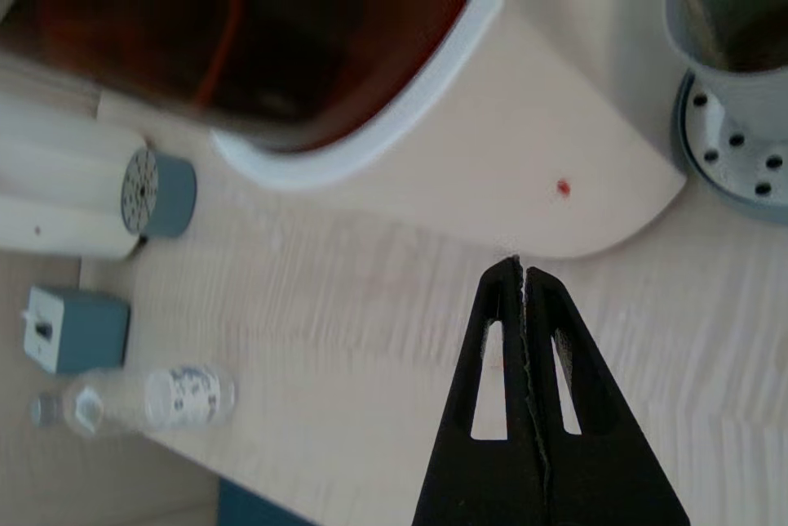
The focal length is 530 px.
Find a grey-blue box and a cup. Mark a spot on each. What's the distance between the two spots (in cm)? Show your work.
Grey-blue box: at (77, 331), depth ≈ 76.0 cm
Cup: at (769, 89), depth ≈ 19.7 cm
Difference in the image plane ≈ 69.1 cm
Depth difference = 76.0 - 19.7 = 56.3 cm
Total distance = √(difference in the image plane² + depth difference²) = √(69.1² + 56.3²) = 89.1 cm
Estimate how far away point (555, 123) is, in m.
0.213
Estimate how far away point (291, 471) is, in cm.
56.1
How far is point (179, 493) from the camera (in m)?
1.130
